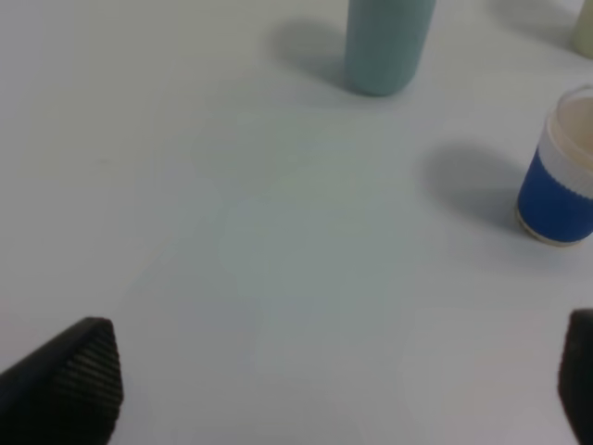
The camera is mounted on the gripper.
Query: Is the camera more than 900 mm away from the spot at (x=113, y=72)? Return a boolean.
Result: false
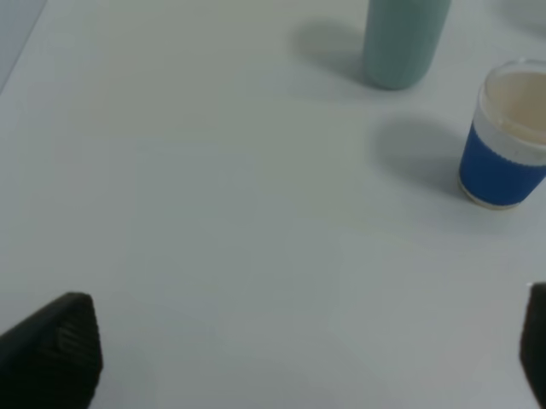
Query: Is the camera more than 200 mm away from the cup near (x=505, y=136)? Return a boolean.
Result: true
